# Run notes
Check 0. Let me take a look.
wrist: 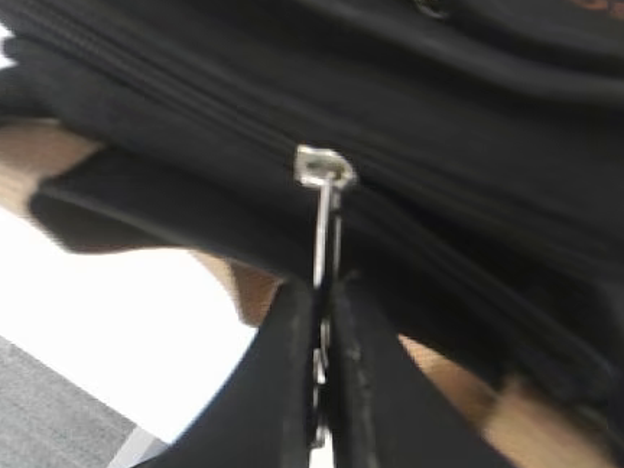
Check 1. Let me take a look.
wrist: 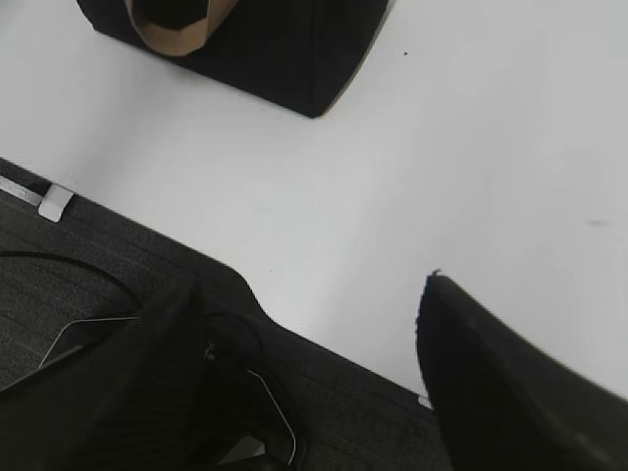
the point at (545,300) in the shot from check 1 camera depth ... 37.4 cm
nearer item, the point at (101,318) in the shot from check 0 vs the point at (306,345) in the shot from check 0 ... the point at (306,345) in the shot from check 0
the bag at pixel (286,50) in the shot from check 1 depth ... 36.3 cm
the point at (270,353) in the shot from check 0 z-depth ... 9.4 cm
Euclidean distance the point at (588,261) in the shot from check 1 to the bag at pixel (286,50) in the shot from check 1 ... 28.6 cm
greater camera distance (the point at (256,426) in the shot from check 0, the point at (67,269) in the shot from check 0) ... the point at (67,269) in the shot from check 0
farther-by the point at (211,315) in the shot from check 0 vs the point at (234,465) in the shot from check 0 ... 29.4 cm
